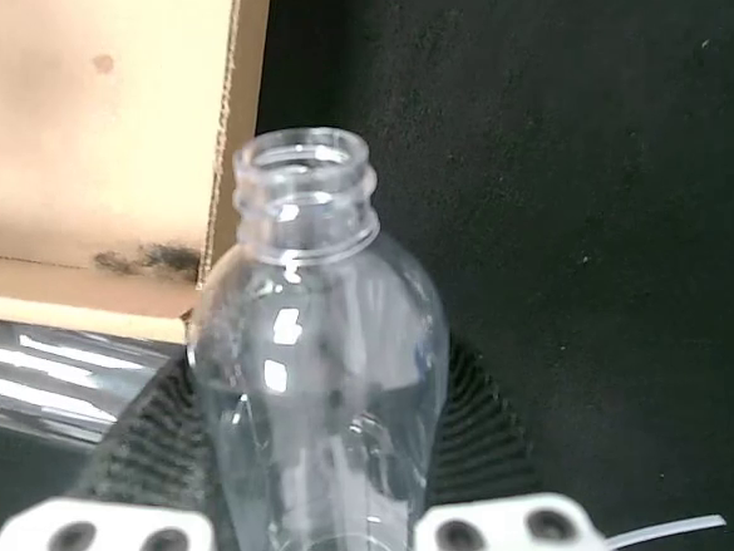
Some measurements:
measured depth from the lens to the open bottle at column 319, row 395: 9.9 cm
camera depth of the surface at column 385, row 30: 17.9 cm
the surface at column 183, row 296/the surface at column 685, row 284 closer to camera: The surface at column 183, row 296
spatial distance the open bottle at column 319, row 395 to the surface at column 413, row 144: 10.9 cm
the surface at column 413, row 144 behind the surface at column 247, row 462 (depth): 8.3 cm
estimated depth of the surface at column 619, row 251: 19.0 cm
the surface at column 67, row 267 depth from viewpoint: 18.3 cm
